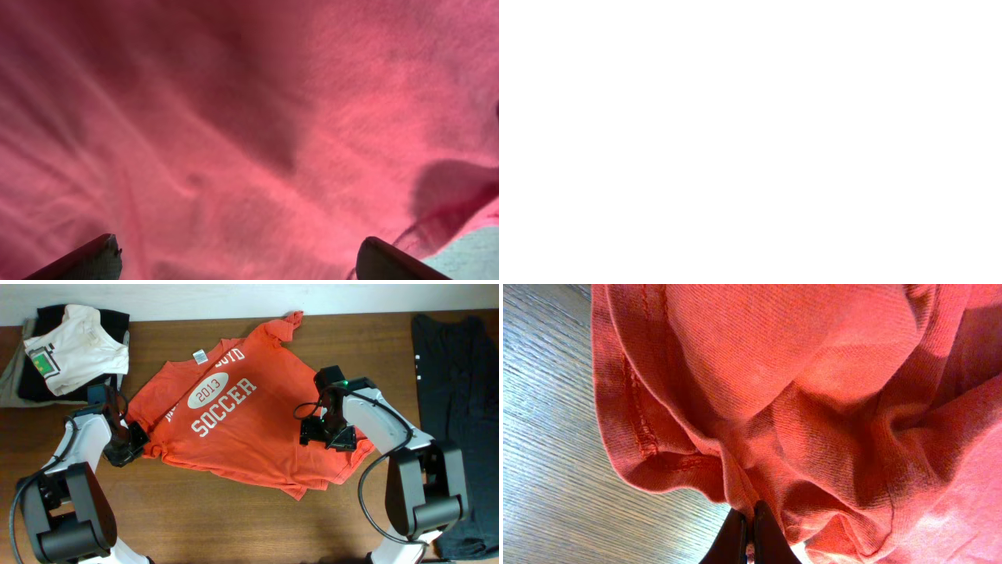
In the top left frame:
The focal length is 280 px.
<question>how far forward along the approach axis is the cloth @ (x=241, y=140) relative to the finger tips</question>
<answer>0.042 metres</answer>
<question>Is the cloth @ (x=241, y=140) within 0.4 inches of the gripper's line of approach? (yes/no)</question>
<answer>no</answer>
